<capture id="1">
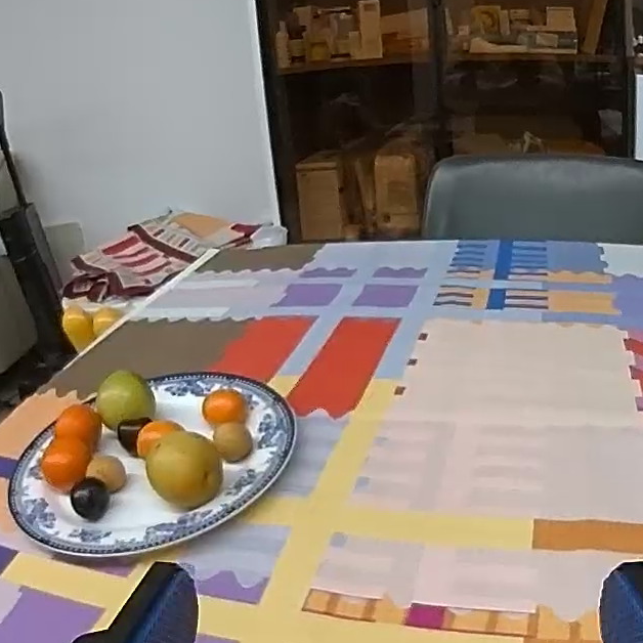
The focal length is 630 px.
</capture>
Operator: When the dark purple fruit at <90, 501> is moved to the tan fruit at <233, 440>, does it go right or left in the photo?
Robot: Right
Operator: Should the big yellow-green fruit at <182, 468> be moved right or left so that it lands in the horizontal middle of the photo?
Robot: Right
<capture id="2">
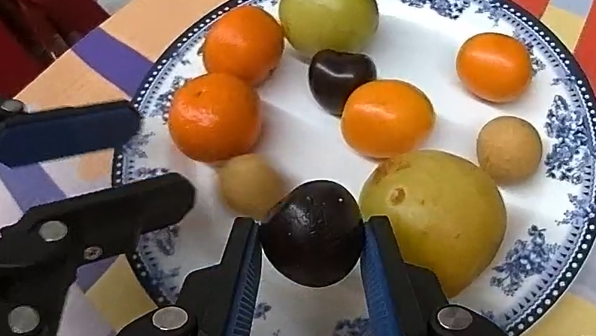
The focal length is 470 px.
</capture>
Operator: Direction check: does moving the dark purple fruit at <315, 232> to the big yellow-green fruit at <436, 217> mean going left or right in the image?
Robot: Right
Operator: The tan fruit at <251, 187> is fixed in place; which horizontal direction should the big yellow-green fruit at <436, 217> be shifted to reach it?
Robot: Left
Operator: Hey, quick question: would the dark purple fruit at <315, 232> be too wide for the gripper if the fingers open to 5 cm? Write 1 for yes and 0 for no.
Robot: 0
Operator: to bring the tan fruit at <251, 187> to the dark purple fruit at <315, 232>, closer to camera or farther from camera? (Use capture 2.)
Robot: Closer
